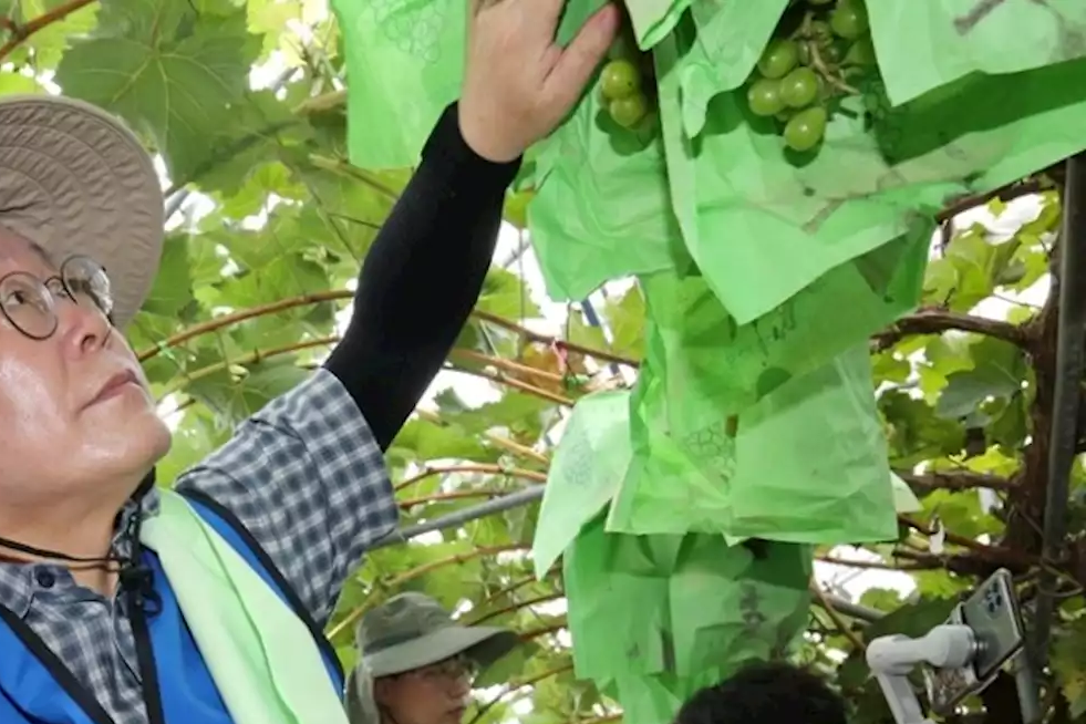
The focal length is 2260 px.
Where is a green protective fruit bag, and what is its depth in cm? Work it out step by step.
Location: (758, 459)
Opposite edges: (631, 465), (887, 459)
Size in the image = sqrt((887 - 631)^2 + (465 - 459)^2) = 256 px
Real size: about 15.9 cm
Distance = focal length * real size / size in the image = 2260 * 15.9 / 256 = 140.4 cm
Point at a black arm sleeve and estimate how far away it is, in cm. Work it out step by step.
Location: (421, 279)
Opposite edges: (369, 426), (454, 104)
Size in the image = sqrt((454 - 369)^2 + (426 - 104)^2) = 333 px
Real size: about 20.9 cm
Distance = focal length * real size / size in the image = 2260 * 20.9 / 333 = 141.8 cm
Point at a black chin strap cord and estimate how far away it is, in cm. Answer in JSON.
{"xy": [123, 565], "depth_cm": 143.4}
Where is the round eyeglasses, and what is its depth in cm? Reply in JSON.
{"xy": [28, 303], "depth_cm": 143.1}
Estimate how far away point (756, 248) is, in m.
1.124
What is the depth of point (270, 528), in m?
1.499
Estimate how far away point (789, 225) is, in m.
1.122
